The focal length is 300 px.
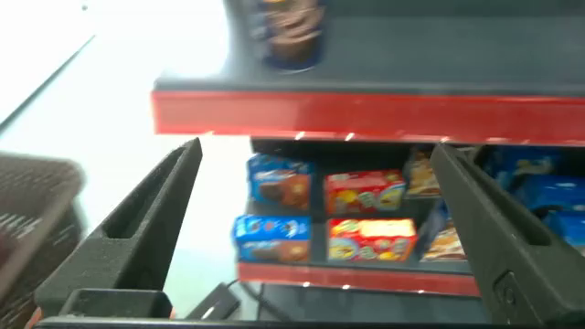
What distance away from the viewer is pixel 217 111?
0.123 m

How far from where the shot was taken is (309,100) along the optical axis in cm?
12.4

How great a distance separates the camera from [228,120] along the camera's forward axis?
0.410 feet

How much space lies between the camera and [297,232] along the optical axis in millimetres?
230
